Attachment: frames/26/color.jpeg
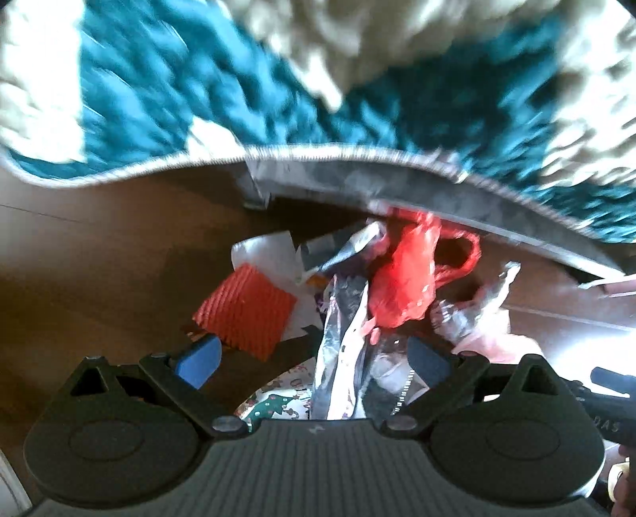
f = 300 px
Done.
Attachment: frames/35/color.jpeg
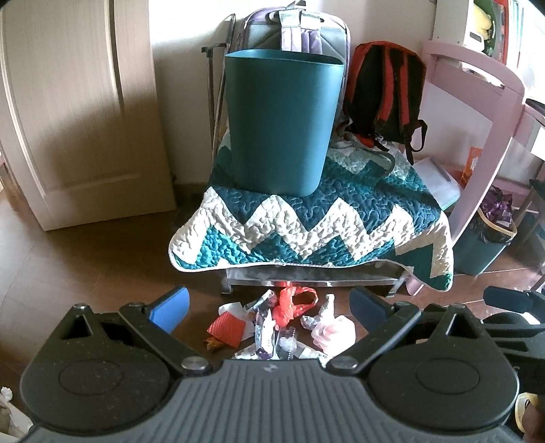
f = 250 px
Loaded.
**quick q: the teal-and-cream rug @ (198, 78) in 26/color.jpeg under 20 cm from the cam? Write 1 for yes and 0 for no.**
1

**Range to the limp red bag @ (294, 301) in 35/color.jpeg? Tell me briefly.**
77.8 cm.

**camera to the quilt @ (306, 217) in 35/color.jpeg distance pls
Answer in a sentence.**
The camera is 53.0 cm from the quilt @ (306, 217) in 35/color.jpeg.

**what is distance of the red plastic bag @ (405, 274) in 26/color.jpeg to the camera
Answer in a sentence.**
I'd estimate 29.3 cm.

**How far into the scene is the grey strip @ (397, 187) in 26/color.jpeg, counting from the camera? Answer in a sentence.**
It's about 25.6 cm away.

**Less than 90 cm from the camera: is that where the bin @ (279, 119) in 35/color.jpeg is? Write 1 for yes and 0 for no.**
1

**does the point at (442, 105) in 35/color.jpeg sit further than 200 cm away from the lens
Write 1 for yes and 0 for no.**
0

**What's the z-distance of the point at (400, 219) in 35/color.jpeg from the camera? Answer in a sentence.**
It's 53.4 cm away.

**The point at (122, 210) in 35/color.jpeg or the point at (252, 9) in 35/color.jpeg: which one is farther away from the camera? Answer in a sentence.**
The point at (122, 210) in 35/color.jpeg is deeper.

